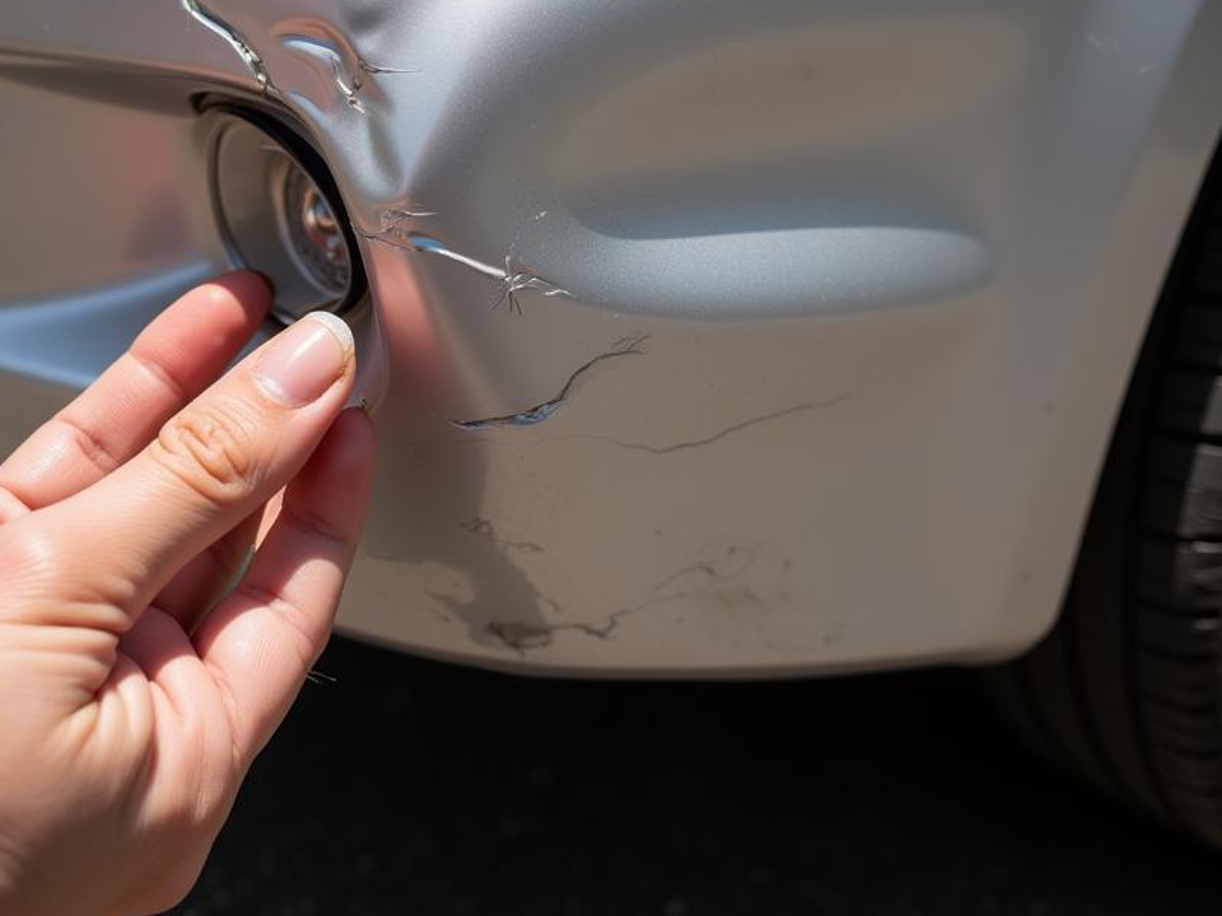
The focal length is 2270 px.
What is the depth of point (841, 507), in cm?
84.6
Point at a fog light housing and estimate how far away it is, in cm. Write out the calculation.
Position in the image: (282, 214)
Opposite edges: (223, 111), (336, 309)
Apparent span = sqrt((336 - 223)**2 + (309 - 111)**2) = 228 px
True span ~ 9.0 cm
Distance from the camera = focal length * true span / apparent span = 2270 * 9.0 / 228 = 89.6 cm
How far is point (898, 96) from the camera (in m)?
0.801
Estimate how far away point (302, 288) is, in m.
0.899
